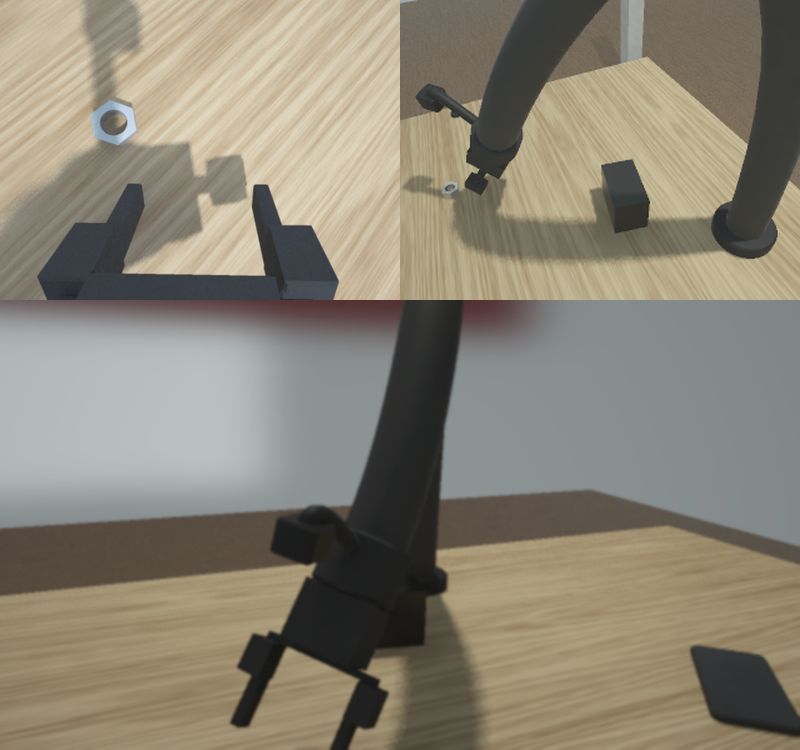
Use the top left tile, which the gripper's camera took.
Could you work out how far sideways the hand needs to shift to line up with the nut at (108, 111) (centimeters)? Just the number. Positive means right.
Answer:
-5.9
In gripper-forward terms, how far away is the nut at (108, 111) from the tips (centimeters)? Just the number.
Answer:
2.3
